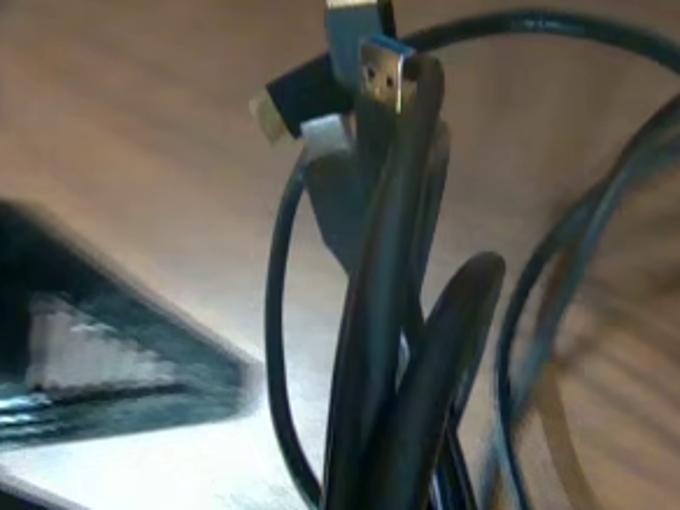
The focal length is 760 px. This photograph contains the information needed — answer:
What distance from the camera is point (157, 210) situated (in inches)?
14.78

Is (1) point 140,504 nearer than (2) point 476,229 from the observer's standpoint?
No

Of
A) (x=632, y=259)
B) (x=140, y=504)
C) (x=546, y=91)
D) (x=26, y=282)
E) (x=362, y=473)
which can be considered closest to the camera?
(x=362, y=473)

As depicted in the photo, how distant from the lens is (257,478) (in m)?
0.324

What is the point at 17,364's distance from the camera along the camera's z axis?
197mm

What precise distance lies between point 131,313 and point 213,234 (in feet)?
0.517

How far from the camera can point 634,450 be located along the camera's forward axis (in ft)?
0.733

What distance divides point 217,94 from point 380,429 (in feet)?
0.952

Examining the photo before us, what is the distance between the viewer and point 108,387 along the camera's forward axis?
201mm

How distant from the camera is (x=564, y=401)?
23.8 cm

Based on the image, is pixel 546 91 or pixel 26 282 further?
pixel 546 91

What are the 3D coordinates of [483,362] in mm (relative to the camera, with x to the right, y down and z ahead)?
(49, 37, 258)

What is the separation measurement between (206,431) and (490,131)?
0.189 m

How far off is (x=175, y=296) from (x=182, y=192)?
1.97 inches

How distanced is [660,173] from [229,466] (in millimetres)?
219

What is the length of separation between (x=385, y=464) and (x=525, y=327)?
0.581 ft

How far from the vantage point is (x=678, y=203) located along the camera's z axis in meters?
0.219

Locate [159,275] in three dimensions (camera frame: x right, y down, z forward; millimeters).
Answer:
(-88, 11, 374)

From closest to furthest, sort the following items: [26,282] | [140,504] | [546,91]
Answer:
[26,282]
[546,91]
[140,504]

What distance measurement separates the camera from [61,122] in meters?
0.435

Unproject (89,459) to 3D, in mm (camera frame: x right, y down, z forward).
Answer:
(-136, 111, 407)

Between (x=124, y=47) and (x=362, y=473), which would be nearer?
(x=362, y=473)

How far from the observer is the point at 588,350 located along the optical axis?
0.234 metres
